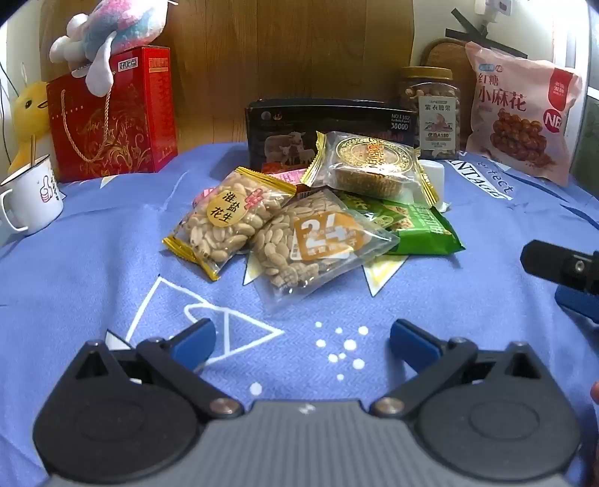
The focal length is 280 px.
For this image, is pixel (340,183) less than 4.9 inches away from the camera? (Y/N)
N
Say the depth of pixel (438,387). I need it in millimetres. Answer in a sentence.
Pixel (438,387) appears at a camera distance of 65 millimetres.
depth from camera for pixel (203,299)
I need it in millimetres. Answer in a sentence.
Pixel (203,299) has a depth from the camera of 164 millimetres.
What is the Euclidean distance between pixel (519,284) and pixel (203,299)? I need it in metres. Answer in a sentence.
A string stretched from pixel (519,284) to pixel (203,299) would measure 0.230 metres.
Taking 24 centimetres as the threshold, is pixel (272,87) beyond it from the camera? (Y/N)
Y
